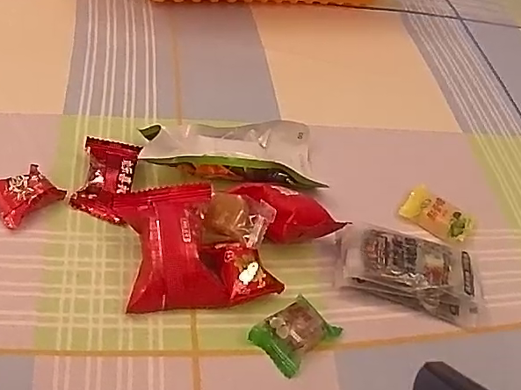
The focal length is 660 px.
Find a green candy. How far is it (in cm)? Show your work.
Position in the image: (294, 331)
Opposite edges: (268, 356), (317, 310)
Size in the image = sqrt((317 - 268)^2 + (356 - 310)^2) = 67 px
Actual size ≈ 3.4 cm
Distance from the camera = focal length * actual size / size in the image = 660 * 3.4 / 67 = 33.5 cm
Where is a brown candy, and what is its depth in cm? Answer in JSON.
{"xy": [230, 220], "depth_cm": 34.9}
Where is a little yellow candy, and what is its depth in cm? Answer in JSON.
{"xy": [437, 213], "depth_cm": 39.5}
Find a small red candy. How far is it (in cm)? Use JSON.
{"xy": [243, 270], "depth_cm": 33.2}
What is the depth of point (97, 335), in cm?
31.6
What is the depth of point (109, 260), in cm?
34.8
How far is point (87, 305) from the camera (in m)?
0.327
